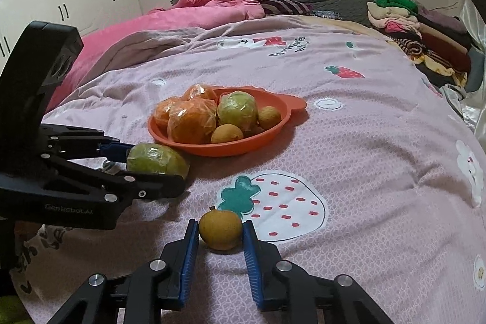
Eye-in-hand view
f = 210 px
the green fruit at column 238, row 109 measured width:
3.6 cm
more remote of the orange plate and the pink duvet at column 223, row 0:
The pink duvet
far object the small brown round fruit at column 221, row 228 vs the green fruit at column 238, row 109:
The green fruit
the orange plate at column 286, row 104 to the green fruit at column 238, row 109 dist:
5.2 cm
